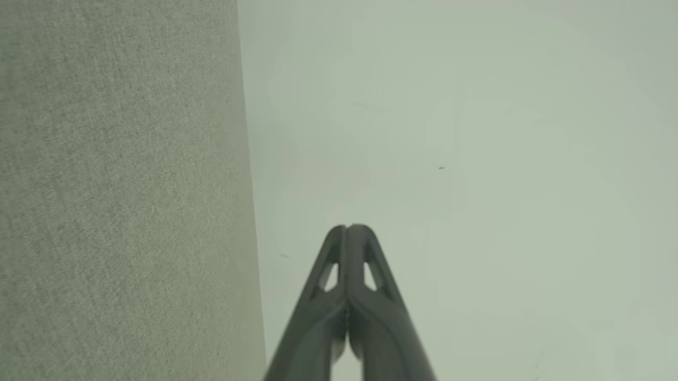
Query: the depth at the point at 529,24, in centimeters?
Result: 50.0
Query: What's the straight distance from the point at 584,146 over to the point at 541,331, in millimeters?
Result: 328
